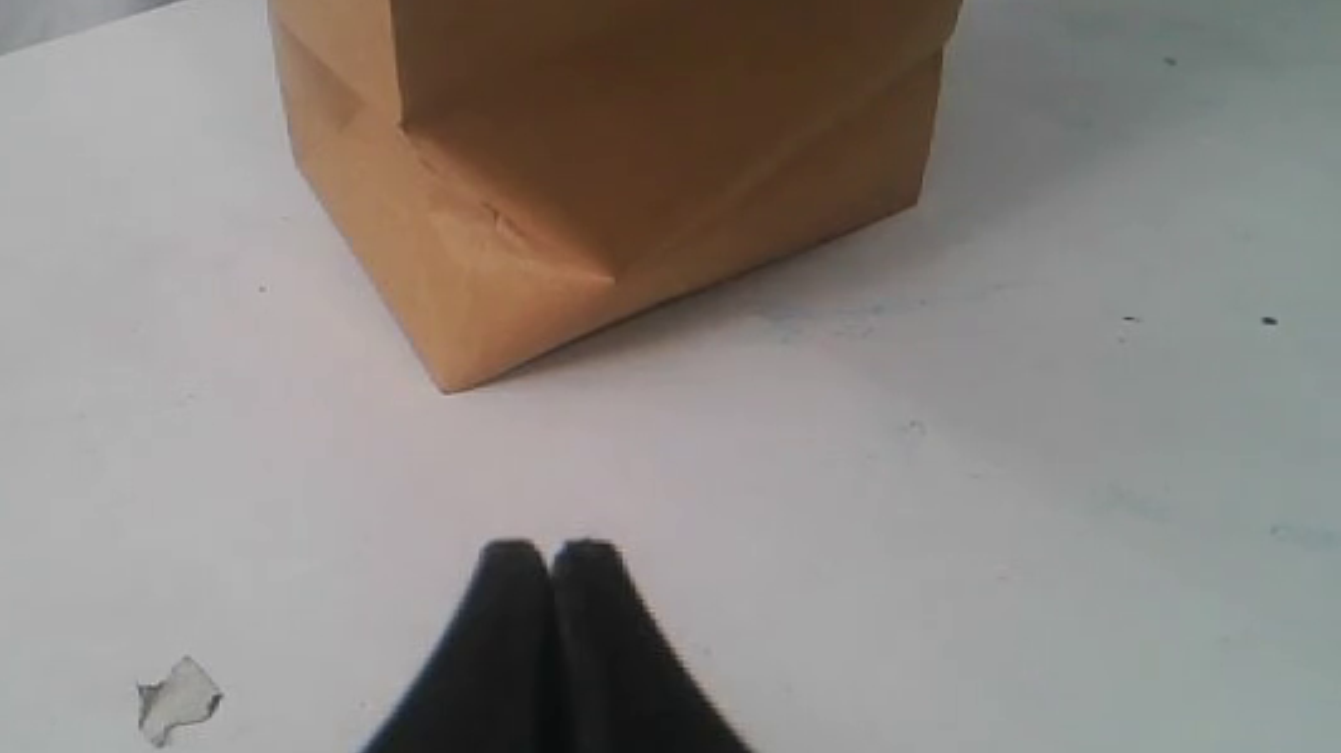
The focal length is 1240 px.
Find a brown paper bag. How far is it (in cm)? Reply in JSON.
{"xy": [616, 6], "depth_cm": 34.5}
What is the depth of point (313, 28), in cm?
41.4
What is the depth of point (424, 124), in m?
0.36
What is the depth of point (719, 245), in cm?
43.6
